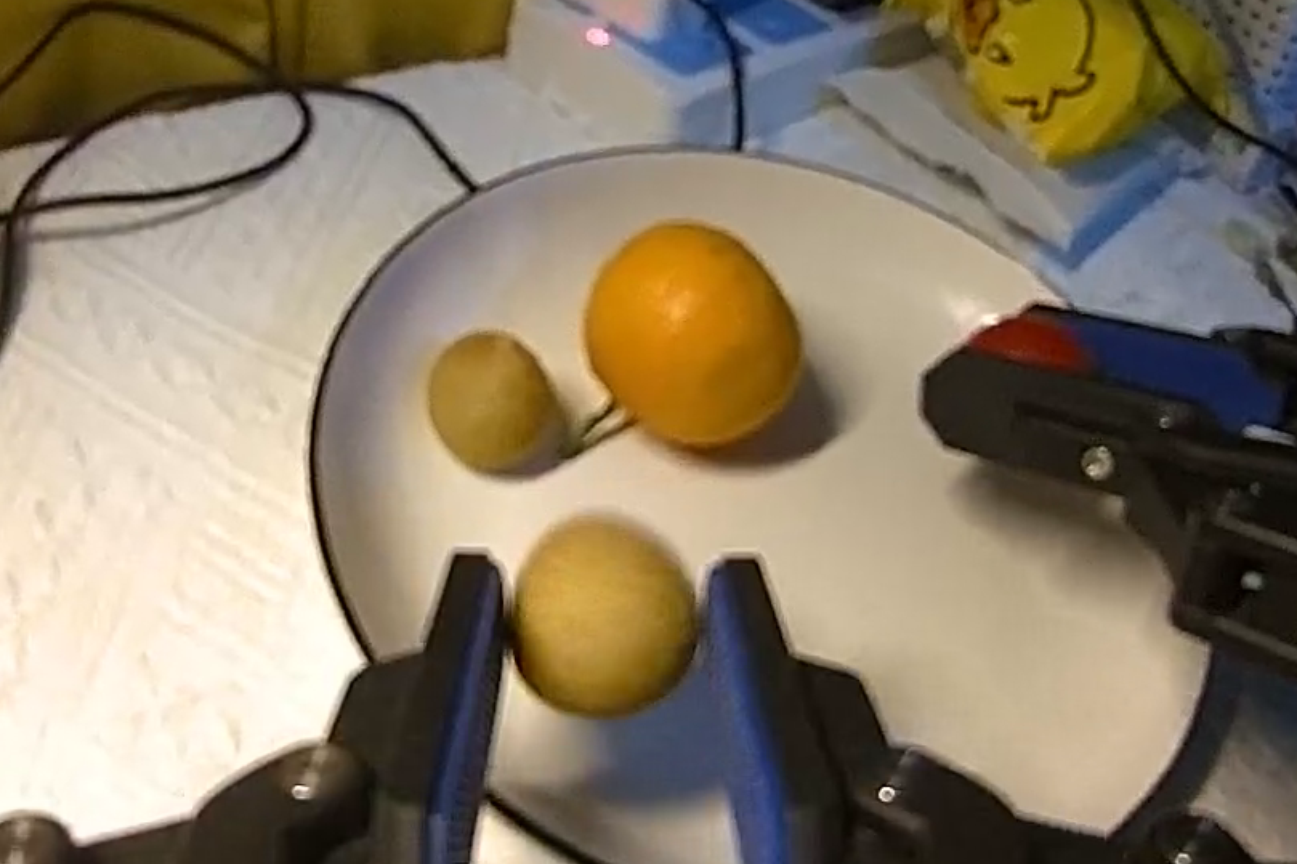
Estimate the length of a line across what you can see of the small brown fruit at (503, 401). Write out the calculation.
True size ~ 2.3 cm
Edges: (439, 442), (547, 374)
Apparent size = sqrt((547 - 439)**2 + (442 - 374)**2) = 128 px
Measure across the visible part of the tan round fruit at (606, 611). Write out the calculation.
True size ~ 2.5 cm
Edges: (606, 515), (606, 718)
Apparent size = 718 - 515 = 203 px
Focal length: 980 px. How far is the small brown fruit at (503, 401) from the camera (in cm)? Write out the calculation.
Depth = focal length * true size / apparent size = 980 * 2.3 / 128 = 17.6 cm
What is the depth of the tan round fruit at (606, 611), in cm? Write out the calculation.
Depth = focal length * true size / apparent size = 980 * 2.5 / 203 = 12.1 cm
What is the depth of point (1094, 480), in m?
0.14
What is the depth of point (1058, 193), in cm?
27.2
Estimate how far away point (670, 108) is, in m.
0.27
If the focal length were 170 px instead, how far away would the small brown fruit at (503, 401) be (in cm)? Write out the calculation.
Depth = focal length * true size / apparent size = 170 * 2.3 / 128 = 3.1 cm
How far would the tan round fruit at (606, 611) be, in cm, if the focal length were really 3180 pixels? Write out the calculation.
Depth = focal length * true size / apparent size = 3180 * 2.5 / 203 = 39.2 cm
